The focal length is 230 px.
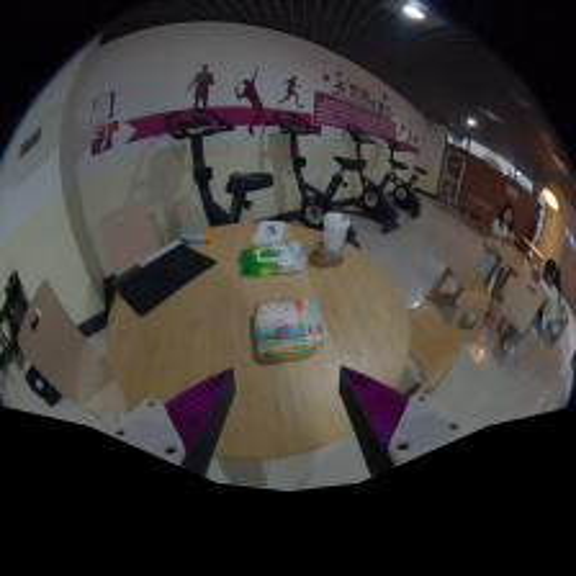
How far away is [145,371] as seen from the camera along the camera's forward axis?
401 mm

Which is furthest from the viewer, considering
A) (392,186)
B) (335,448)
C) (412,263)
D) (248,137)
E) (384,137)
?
(392,186)

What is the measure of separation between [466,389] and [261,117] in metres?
3.159

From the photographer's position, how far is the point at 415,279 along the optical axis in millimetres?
2263

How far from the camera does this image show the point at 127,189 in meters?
1.423

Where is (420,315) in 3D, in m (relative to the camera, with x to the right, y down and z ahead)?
(0.741, 0.156, 1.102)

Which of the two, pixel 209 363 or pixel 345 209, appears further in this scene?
pixel 345 209

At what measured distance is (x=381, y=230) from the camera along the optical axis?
3.097 metres

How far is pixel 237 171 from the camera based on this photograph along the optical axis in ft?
6.970

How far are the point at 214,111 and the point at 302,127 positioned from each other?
94.6cm

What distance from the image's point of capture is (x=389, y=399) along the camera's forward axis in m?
0.097

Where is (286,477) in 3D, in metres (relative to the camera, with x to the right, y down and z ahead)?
(-0.008, 0.966, 0.829)

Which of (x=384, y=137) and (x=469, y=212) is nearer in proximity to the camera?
(x=384, y=137)

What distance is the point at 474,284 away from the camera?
4.573ft

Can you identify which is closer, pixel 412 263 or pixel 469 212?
pixel 412 263

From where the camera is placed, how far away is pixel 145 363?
16.34 inches

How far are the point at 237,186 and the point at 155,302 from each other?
33.05 inches

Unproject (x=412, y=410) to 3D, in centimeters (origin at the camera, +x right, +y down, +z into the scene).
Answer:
(5.8, 5.8, 8.1)

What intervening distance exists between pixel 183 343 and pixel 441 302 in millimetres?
2227

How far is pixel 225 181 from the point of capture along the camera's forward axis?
6.890 ft

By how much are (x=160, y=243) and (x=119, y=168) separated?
2.986 ft

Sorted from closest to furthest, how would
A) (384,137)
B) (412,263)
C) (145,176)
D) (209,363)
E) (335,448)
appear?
(209,363)
(335,448)
(145,176)
(412,263)
(384,137)

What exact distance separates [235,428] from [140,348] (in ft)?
0.990
